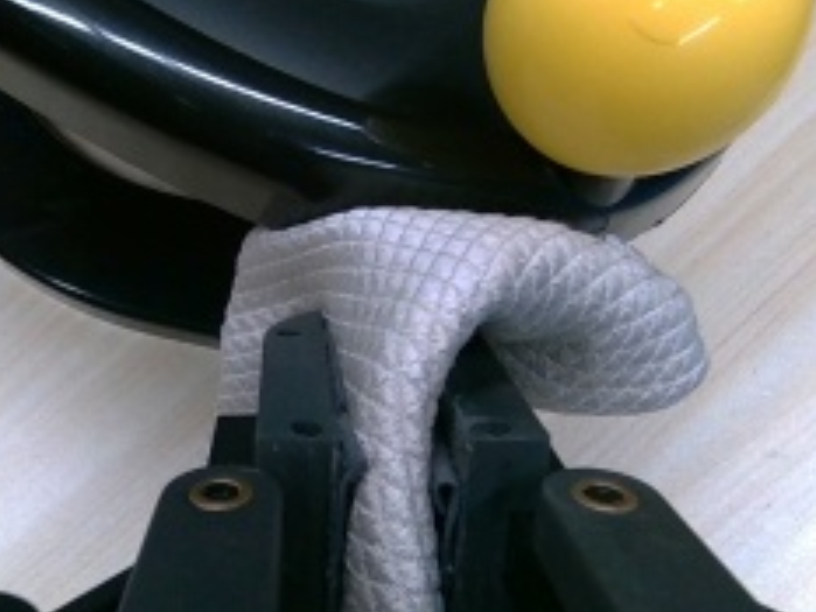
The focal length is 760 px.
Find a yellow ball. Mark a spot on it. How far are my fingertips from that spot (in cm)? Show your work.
Where the fingertips would meet: pixel (369, 383), depth ≈ 11.2 cm
Yellow ball: pixel (653, 33), depth ≈ 9.5 cm
Forward = object depth - fingertip depth = 9.5 - 11.2 = -1.7 cm
Right of the fingertips ≈ 3.4 cm
Down from the fingertips ≈ -4.5 cm
Total distance = √(forward² + right² + down²) = √((-1.7)² + 3.4² + (-4.5)²) = 5.9 cm
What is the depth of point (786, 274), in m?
0.206
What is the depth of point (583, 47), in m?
0.098
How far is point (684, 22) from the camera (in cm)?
9.4
